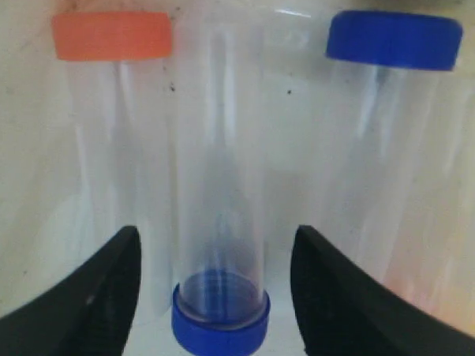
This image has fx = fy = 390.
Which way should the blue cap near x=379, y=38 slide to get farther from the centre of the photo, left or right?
Right.
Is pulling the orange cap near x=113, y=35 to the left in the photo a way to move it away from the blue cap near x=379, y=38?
Yes.
